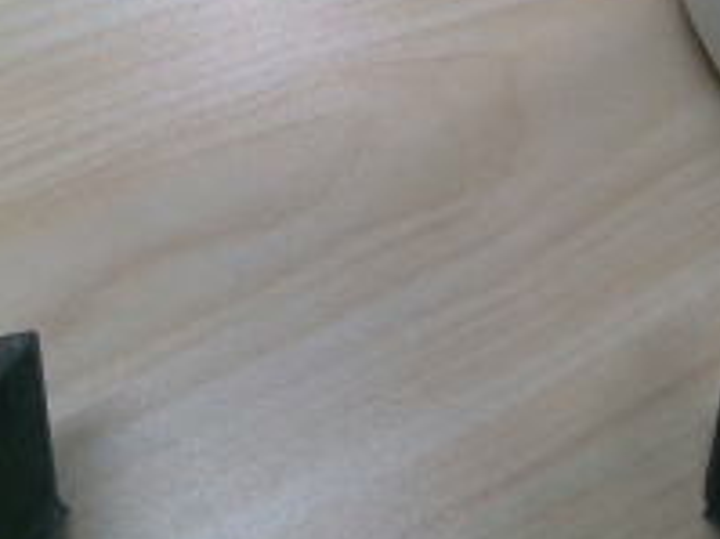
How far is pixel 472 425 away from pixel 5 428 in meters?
0.063

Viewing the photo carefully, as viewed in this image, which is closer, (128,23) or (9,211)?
(9,211)

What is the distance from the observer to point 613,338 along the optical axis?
121mm

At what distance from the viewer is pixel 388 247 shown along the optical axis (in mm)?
127

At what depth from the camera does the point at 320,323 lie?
0.119m

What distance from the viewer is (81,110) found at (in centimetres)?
13.7

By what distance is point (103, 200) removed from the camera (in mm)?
127

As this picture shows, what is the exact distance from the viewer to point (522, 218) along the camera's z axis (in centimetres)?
13.1

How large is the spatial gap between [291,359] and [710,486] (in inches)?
2.31

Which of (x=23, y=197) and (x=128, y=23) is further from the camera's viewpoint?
(x=128, y=23)

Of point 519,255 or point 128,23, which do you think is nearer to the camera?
point 519,255

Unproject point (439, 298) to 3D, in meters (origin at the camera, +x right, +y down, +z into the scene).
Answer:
(0.012, 0.005, 0.122)

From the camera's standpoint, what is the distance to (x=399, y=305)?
0.398 ft

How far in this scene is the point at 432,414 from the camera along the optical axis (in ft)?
0.370

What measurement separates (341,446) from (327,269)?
0.095 ft

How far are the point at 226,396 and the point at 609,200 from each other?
0.071 m

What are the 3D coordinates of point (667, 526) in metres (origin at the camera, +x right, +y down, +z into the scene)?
(0.041, 0.035, 0.107)

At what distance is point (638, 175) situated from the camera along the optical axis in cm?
13.7

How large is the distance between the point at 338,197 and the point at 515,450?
4.9 cm

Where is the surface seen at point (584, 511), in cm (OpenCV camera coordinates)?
(3.0, 3.3, 10.7)

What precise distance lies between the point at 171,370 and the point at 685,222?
0.086 metres
